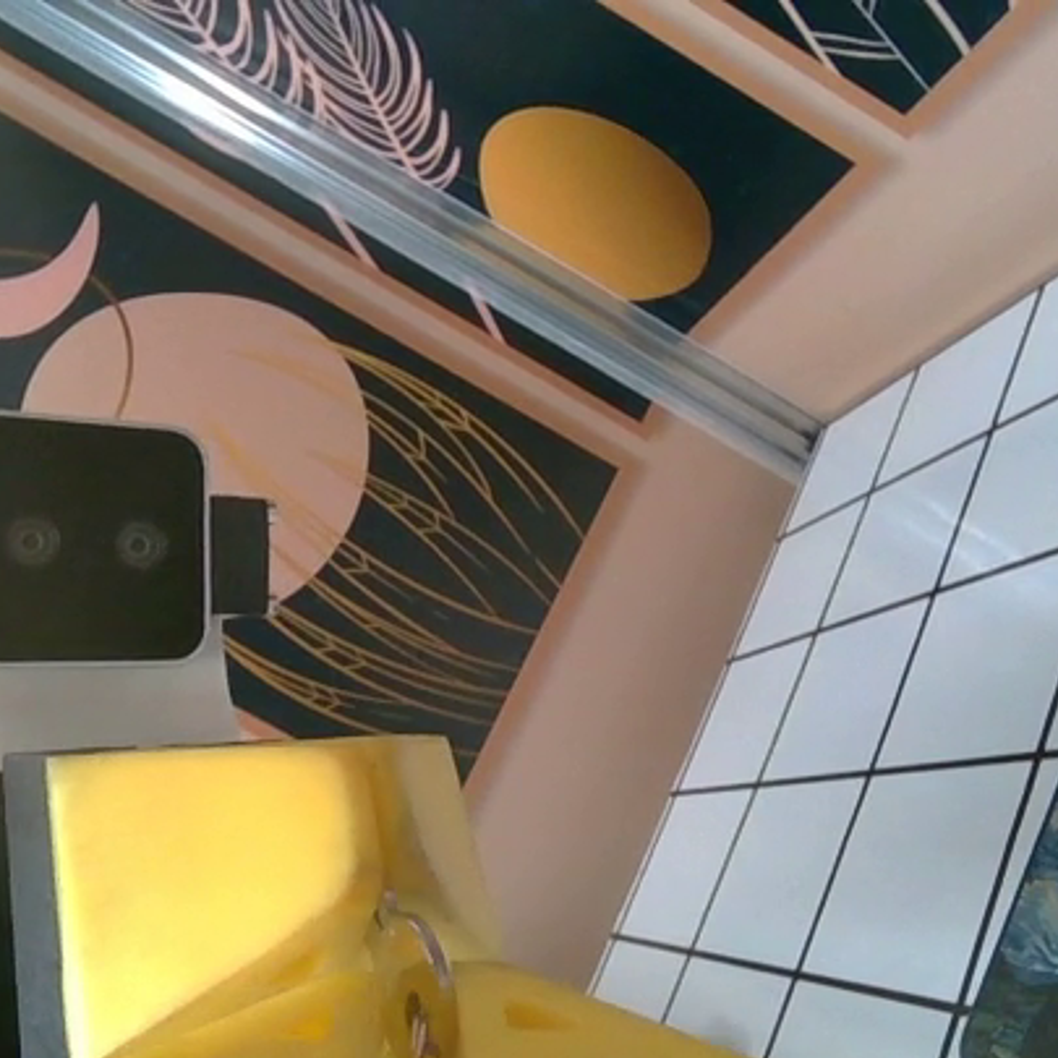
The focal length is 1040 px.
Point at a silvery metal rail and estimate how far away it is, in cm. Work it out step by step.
Position in the image: (111, 40)
Edges: (385, 242), (419, 183)
Span in the image = √((419 − 385)² + (242 − 183)²) = 68 px
Physical span ≈ 5.0 cm
Depth = focal length × physical span / span in the image = 1040 × 5.0 / 68 = 76.5 cm
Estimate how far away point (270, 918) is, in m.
0.10
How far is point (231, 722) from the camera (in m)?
0.18
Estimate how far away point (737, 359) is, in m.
0.80
